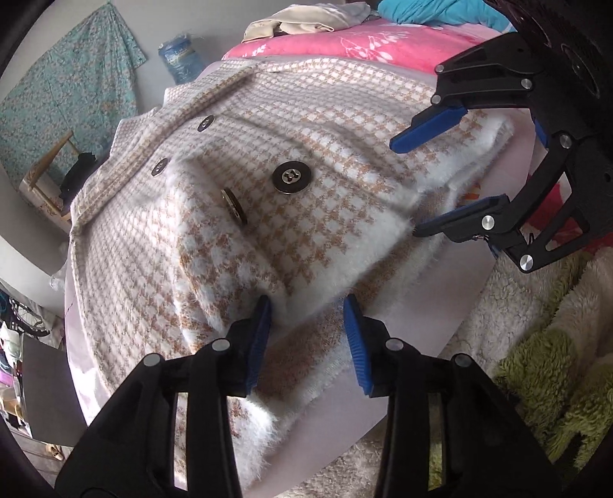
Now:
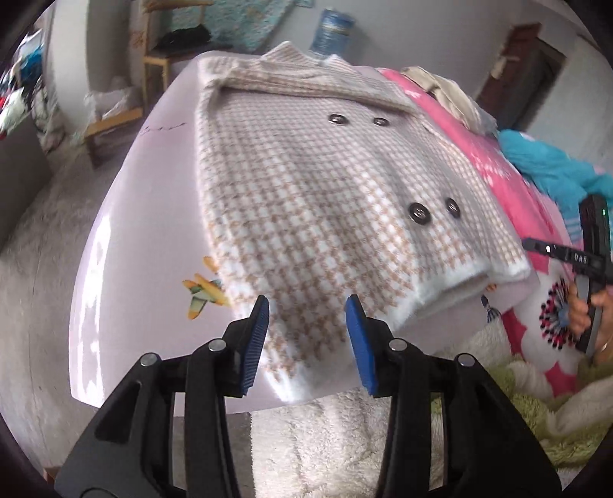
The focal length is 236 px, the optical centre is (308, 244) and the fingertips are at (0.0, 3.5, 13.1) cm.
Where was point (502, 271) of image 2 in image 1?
[469, 157]
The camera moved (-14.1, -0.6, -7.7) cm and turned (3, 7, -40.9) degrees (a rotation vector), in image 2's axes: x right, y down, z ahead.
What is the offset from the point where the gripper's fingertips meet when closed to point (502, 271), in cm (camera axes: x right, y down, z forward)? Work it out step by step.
Match in image 1: (469, 157)
Lens distortion: too large to triangulate
Depth ~ 22.6 cm
Right of the camera ~ 25.0 cm
Down from the camera ~ 3.4 cm
Offset = (right, down, depth) - fingertips = (25.0, 3.4, 22.6) - (0.0, 3.5, 13.1) = (25.0, -0.1, 9.5) cm
Would closing now pinch that exact spot? no
